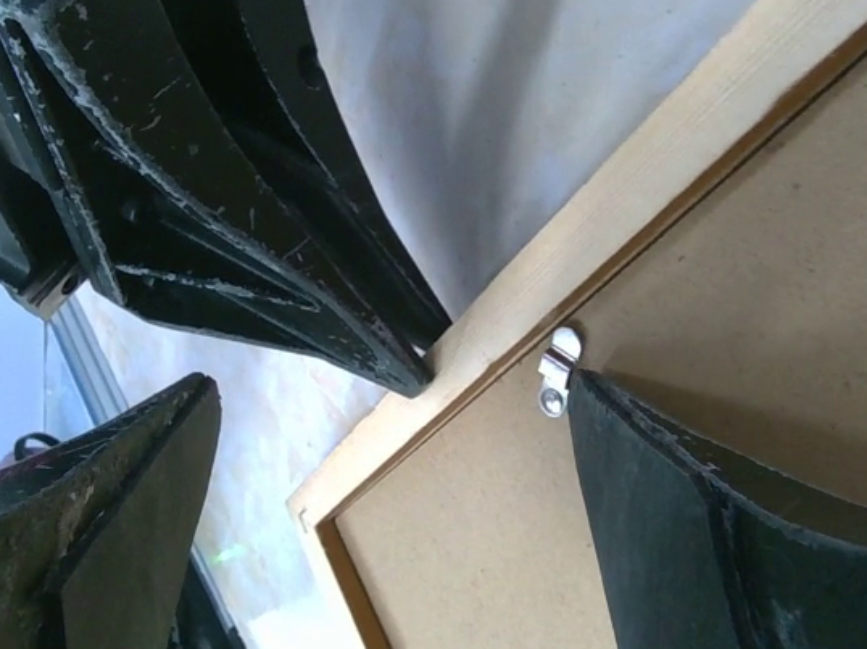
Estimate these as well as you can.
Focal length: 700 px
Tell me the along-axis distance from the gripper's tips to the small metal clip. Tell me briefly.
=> 0.8 centimetres in the pointing direction.
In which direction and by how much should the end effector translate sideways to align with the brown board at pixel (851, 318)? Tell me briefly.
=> I'd say 7.3 centimetres to the right.
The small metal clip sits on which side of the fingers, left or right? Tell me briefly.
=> My answer: right.
